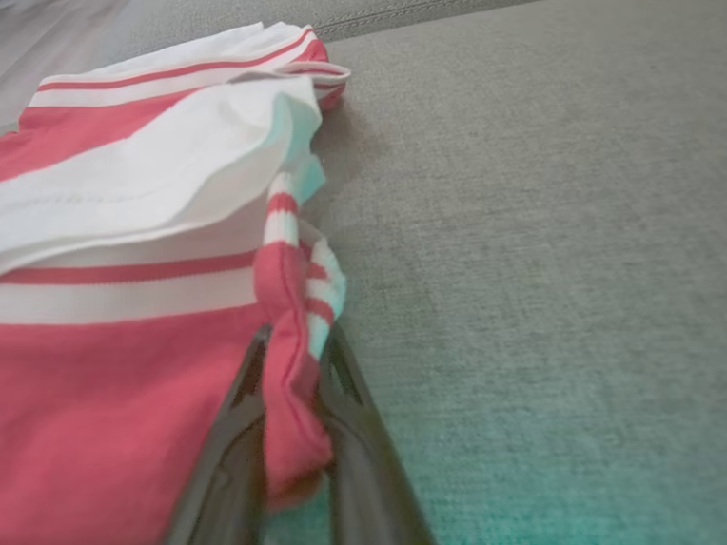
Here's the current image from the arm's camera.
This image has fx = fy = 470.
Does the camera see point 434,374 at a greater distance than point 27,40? no
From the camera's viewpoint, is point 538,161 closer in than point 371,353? no
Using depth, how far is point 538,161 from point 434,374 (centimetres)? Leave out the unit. 8.4
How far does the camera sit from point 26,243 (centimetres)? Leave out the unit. 10.5
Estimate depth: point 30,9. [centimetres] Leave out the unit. 239.2
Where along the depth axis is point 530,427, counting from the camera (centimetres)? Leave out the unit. 9.8
